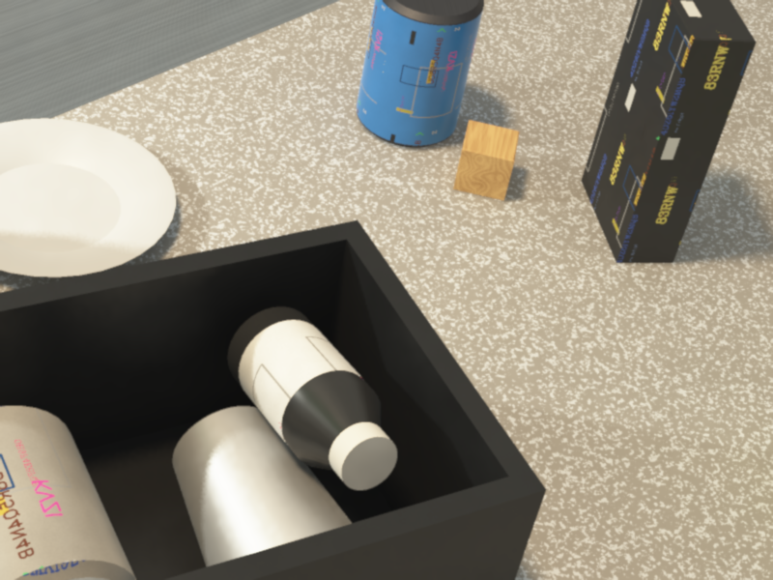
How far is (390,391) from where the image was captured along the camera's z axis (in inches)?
31.44

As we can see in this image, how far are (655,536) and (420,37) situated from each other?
1.221 ft

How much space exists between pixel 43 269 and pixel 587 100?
0.460 metres

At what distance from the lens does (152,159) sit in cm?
100.2

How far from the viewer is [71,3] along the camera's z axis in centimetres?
124.0

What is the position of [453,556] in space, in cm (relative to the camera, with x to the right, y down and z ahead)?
(3.1, 12.3, 70.1)

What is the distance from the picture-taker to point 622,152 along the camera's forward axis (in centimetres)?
100.8

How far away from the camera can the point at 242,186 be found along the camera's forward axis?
102.0 cm

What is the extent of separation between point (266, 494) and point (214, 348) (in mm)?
119

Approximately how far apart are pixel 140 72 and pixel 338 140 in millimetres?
346

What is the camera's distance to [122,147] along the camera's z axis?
100.9 cm

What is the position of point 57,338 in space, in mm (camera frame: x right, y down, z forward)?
(-165, 24, 759)

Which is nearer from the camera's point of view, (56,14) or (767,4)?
(56,14)

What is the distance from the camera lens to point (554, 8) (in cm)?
125.6

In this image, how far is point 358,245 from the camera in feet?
2.648

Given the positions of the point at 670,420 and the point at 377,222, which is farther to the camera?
the point at 377,222

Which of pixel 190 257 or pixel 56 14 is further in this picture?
pixel 56 14
